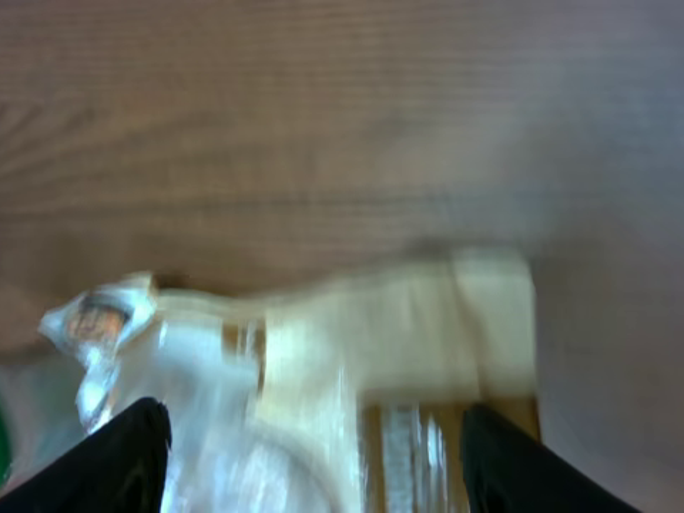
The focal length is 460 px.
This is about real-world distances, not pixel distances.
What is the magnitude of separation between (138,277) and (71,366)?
6.4 cm

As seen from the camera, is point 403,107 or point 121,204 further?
point 121,204

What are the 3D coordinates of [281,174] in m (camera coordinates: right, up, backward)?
(-0.028, 0.037, -0.209)

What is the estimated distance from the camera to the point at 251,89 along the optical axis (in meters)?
0.209

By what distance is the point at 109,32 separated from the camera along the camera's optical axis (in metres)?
0.240

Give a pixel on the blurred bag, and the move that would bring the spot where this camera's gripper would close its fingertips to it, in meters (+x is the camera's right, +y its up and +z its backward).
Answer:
[358, 342], offset (0.010, 0.002, -0.081)

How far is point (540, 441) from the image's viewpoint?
0.179 meters

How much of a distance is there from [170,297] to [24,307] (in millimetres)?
154

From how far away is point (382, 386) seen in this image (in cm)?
17.2

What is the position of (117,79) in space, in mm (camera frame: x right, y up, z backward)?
(-121, 95, -242)

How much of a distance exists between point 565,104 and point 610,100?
13mm

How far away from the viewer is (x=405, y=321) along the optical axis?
174 millimetres

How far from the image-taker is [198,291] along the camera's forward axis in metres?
0.240

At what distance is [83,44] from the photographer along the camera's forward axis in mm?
249

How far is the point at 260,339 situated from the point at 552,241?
0.120 m

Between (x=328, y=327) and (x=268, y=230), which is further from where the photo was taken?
(x=268, y=230)

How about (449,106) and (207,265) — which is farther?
(207,265)

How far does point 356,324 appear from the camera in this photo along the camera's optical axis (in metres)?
0.178
